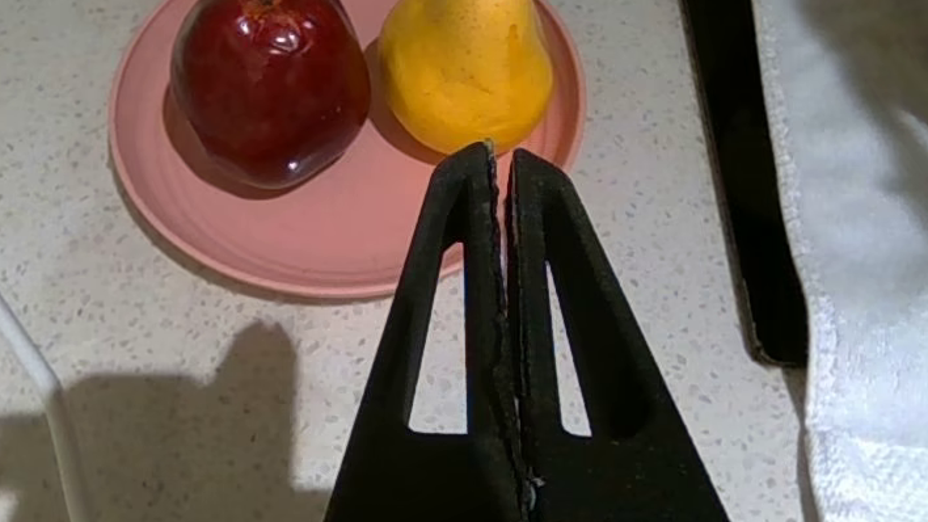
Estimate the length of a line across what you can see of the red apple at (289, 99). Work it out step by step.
True size ~ 7.6 cm
Opposite edges: (189, 11), (346, 149)
Size in the image = sqrt((346 - 189)**2 + (149 - 11)**2) = 209 px
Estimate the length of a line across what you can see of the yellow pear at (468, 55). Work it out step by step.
True size ~ 6.4 cm
Opposite edges: (383, 70), (546, 43)
Size in the image = sqrt((546 - 383)**2 + (70 - 43)**2) = 165 px
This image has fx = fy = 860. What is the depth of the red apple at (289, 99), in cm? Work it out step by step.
Distance = focal length * true size / size in the image = 860 * 7.6 / 209 = 31.3 cm
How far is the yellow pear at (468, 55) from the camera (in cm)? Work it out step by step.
Distance = focal length * true size / size in the image = 860 * 6.4 / 165 = 33.4 cm
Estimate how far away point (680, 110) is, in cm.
39.2
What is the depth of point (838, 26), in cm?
40.9
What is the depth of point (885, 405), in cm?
30.6
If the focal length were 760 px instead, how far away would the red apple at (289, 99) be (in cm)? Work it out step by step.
Distance = focal length * true size / size in the image = 760 * 7.6 / 209 = 27.6 cm
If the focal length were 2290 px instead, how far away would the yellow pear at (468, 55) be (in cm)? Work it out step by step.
Distance = focal length * true size / size in the image = 2290 * 6.4 / 165 = 88.8 cm
